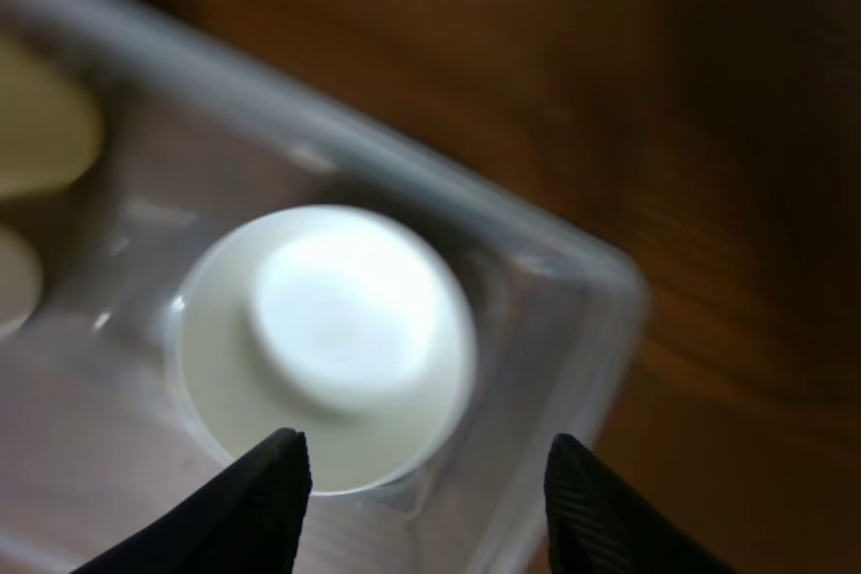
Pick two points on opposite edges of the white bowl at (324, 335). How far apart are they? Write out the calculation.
Physical size ≈ 13.8 cm
Edge pixels: (172, 349), (474, 349)
Size in pixels = 474 - 172 = 302 px
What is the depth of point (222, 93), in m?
0.263
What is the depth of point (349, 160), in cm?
26.8
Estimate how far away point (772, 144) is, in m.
0.274
